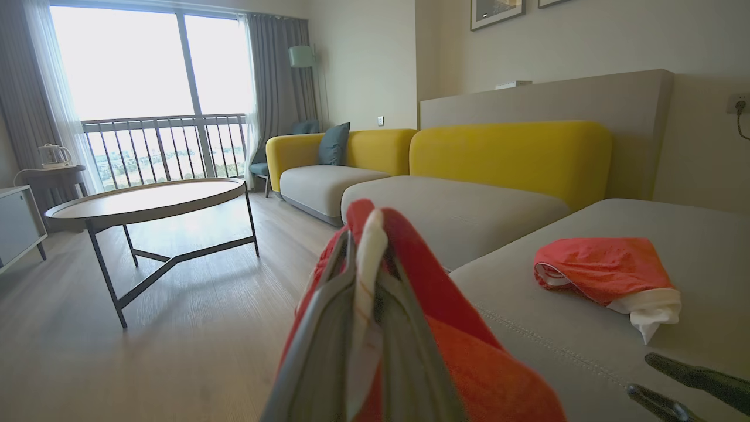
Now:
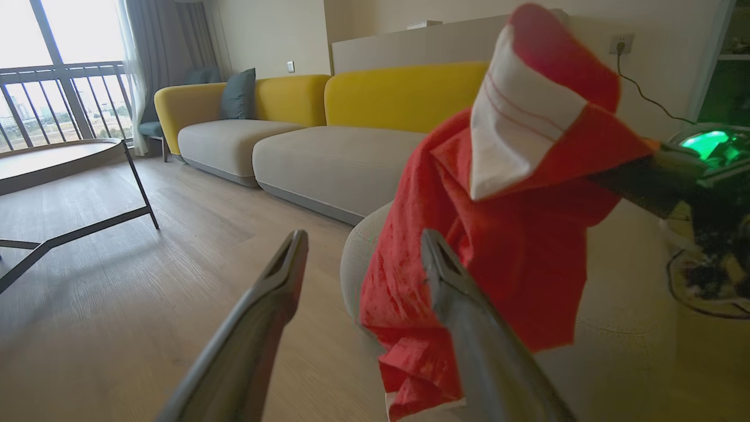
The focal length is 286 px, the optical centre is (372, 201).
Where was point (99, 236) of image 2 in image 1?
[212, 257]
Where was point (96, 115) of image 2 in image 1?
[219, 155]
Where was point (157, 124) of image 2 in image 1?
[264, 165]
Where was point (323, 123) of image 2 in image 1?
[407, 172]
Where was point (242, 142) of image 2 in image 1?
[334, 186]
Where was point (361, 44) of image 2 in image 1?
[448, 102]
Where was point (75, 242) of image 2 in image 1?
[194, 260]
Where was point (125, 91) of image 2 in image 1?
[243, 137]
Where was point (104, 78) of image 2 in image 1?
[229, 126]
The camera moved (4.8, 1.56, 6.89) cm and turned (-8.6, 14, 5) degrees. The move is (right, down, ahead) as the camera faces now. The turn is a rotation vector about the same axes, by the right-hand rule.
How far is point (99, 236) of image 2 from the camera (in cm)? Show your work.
Match in image 1: (212, 257)
Lens distortion: too large to triangulate
Depth by eye ≈ 137.7 cm
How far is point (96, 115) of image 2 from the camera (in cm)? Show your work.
Match in image 1: (219, 155)
Lens distortion: too large to triangulate
Depth by eye ≈ 264.5 cm
